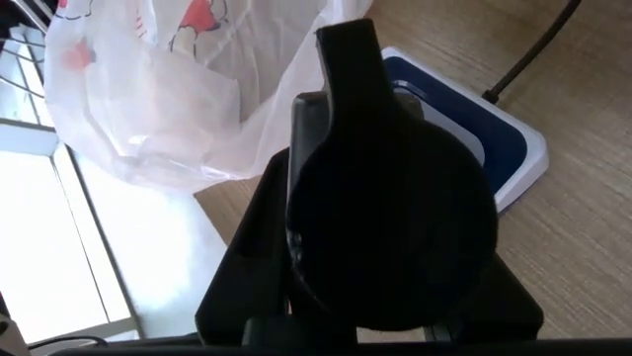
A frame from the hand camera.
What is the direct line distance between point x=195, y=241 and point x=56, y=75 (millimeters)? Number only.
1365
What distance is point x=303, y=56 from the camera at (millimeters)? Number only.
212
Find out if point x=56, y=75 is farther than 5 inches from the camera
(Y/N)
Y
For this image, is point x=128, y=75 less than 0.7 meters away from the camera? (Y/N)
Y
